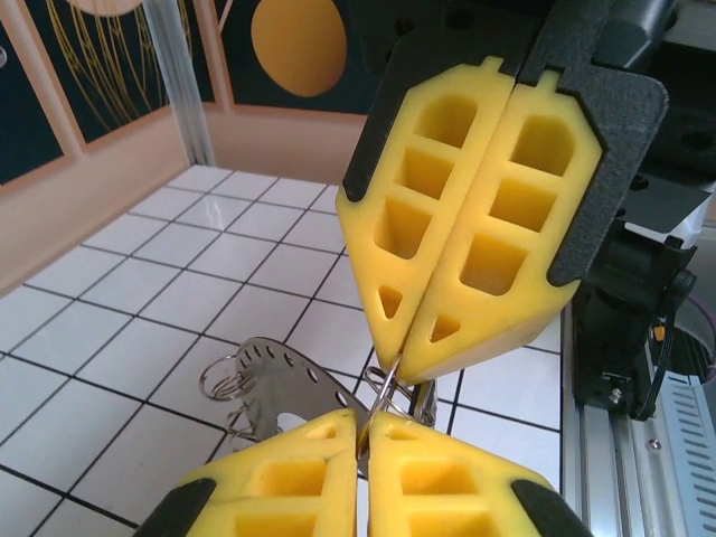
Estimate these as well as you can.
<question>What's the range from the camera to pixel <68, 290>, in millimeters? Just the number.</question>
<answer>598</answer>
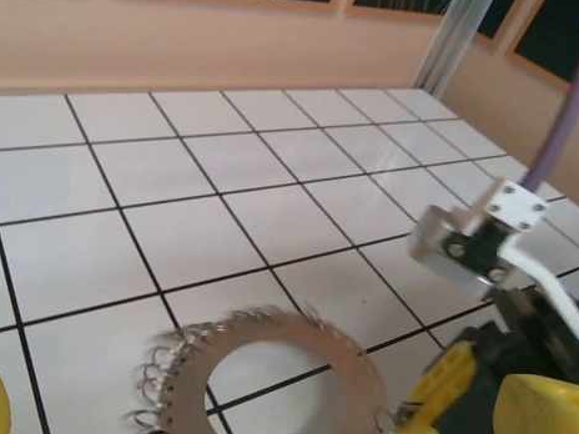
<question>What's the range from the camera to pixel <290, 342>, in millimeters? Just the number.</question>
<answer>371</answer>
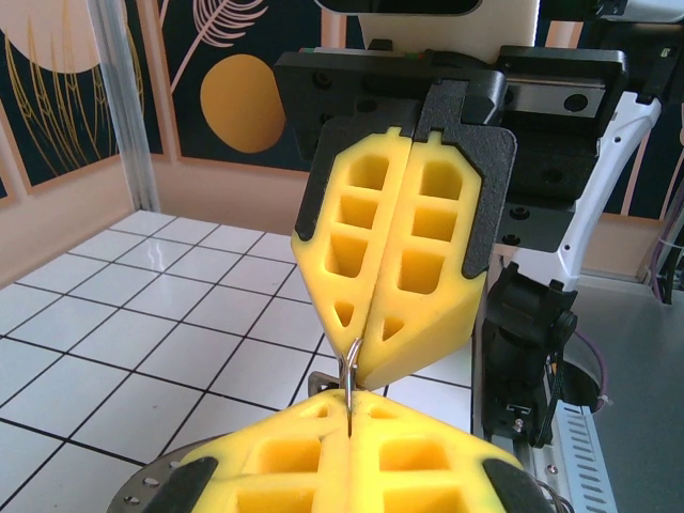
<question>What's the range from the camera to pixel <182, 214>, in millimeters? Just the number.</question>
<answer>955</answer>
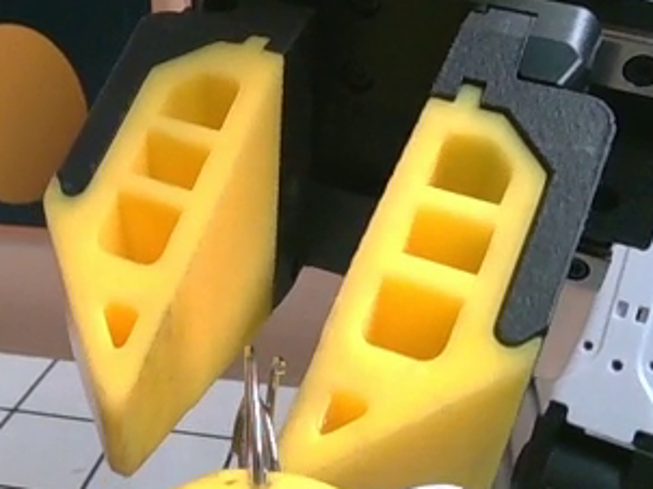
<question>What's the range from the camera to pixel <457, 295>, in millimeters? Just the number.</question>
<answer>113</answer>
